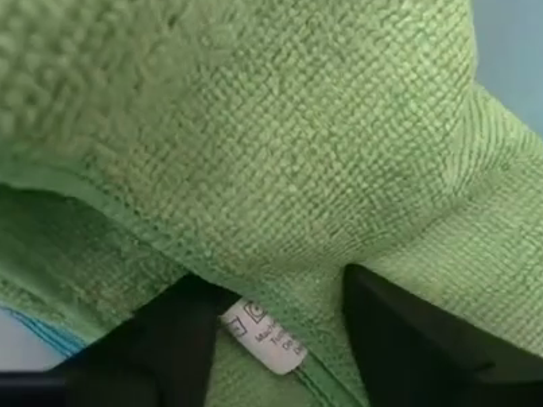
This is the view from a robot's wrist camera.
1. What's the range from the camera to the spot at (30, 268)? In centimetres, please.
8.0
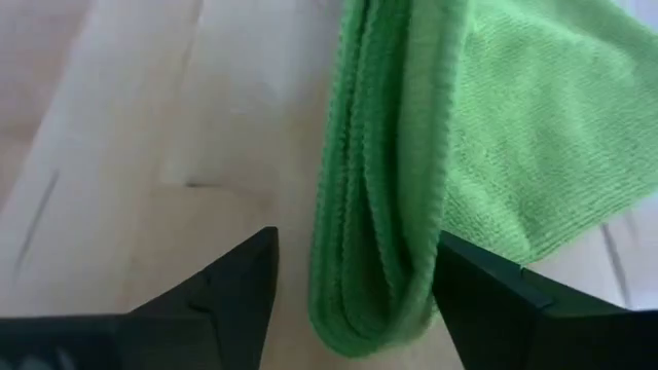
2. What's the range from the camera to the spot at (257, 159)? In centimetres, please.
13.0
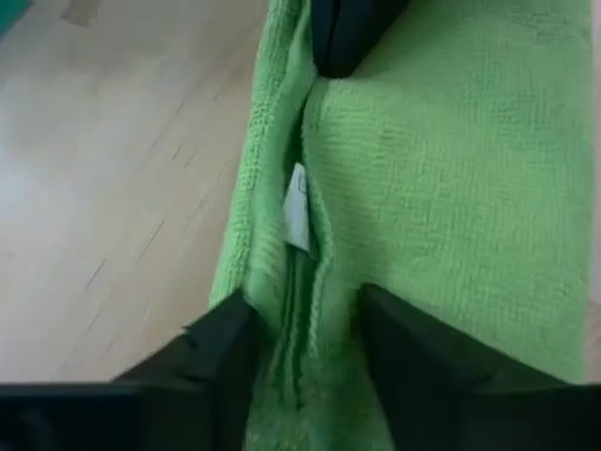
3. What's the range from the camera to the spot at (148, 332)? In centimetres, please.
11.6
